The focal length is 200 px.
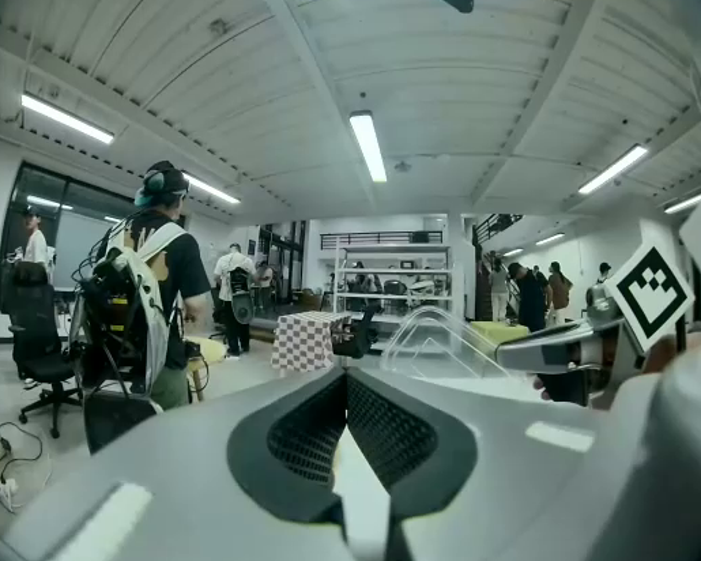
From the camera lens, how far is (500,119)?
61.12 inches

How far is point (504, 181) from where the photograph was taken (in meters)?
2.77

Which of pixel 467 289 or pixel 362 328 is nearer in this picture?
pixel 362 328

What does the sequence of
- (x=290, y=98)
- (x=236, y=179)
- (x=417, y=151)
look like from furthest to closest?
(x=236, y=179) → (x=417, y=151) → (x=290, y=98)

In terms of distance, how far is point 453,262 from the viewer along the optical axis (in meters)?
3.45

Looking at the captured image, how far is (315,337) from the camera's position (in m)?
2.10

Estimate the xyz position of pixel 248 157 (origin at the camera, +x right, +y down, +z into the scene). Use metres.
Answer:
(-1.480, -1.775, 2.493)

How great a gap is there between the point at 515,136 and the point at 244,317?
436.6 cm

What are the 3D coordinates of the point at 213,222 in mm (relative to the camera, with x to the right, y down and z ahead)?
(-3338, -1379, 4308)

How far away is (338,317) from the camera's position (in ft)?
8.16

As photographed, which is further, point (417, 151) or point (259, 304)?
point (259, 304)

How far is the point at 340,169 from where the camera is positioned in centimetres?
288.2

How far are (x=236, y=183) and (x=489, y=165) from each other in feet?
12.93

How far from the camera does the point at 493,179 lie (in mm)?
2493

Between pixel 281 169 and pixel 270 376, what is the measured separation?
301.2 centimetres

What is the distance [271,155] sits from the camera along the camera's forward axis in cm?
250.7

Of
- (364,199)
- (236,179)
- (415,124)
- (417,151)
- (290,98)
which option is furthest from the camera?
(364,199)

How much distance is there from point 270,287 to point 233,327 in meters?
2.62

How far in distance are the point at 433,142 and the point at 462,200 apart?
1845mm

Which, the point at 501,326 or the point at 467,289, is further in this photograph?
the point at 467,289

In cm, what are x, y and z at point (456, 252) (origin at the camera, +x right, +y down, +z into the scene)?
(196.2, -50.3, 352.0)

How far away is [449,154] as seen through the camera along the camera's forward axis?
7.579 ft

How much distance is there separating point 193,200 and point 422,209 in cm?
493.9
